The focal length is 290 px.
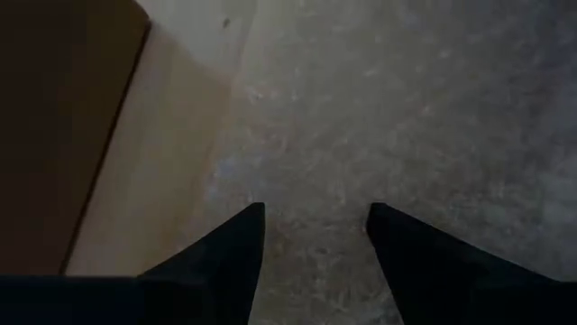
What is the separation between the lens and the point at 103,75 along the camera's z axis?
13.7 centimetres

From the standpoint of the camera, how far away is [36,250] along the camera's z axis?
132 millimetres

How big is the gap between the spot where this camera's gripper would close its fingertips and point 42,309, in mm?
85

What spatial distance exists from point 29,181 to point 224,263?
11.5 centimetres

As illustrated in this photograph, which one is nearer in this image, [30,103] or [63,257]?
[30,103]

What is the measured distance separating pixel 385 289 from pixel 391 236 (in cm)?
2.2

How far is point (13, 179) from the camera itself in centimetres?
11.8

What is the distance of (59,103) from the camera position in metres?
0.13

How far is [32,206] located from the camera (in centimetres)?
12.6

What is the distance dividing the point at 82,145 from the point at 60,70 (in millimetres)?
34

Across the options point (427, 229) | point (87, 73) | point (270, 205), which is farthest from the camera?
point (87, 73)

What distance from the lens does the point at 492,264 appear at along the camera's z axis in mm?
62

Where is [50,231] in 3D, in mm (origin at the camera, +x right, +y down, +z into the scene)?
(-113, 31, 135)

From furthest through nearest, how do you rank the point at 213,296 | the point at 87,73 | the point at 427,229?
the point at 87,73, the point at 427,229, the point at 213,296

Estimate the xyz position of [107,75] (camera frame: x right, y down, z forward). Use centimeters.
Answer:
(-8.9, -4.4, 14.0)

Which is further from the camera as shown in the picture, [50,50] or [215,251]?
[50,50]

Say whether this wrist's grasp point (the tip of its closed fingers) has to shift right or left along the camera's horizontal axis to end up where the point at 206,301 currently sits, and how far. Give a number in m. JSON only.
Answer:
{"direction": "left", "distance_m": 0.025}

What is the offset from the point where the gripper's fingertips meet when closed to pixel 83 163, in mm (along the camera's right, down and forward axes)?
(-111, -20, 31)

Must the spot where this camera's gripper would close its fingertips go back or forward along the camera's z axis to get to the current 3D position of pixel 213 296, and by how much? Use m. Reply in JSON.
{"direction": "back", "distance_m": 0.054}

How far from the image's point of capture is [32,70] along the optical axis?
115 mm

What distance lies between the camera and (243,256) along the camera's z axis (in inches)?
3.01

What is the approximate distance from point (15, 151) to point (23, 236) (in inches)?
1.52

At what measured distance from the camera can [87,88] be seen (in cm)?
13.4

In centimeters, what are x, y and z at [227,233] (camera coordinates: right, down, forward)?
(-1.7, 1.8, 7.9)

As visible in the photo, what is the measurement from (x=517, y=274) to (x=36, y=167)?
0.557 ft
